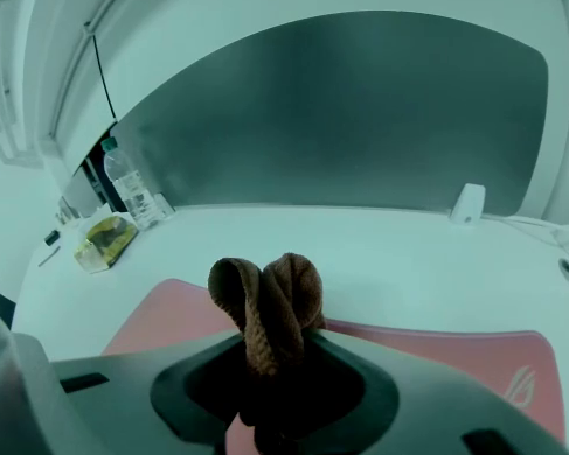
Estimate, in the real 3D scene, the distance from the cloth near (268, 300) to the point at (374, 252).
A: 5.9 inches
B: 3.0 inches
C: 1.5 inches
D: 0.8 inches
A
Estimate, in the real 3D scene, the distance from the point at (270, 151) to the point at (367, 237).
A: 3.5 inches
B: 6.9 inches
B
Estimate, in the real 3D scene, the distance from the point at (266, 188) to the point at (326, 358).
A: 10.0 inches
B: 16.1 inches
A
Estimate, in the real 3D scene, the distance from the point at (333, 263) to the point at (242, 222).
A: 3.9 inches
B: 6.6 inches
B
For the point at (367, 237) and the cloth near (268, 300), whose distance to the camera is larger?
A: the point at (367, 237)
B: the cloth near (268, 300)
A
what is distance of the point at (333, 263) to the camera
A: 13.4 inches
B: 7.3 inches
B
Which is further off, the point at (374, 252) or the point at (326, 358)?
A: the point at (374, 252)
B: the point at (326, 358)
A
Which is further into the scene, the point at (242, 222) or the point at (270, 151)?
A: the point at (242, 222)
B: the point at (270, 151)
A
